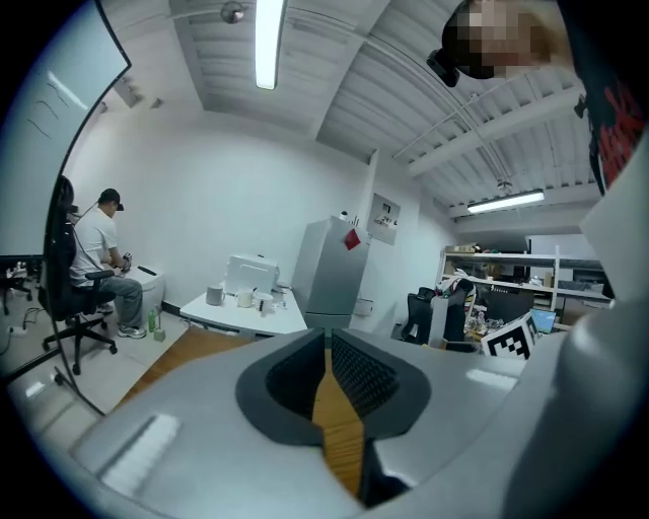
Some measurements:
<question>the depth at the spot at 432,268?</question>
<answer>2.5 m</answer>
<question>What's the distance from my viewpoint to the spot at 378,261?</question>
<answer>1.9 m</answer>
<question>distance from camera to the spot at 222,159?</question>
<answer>1.4 m</answer>
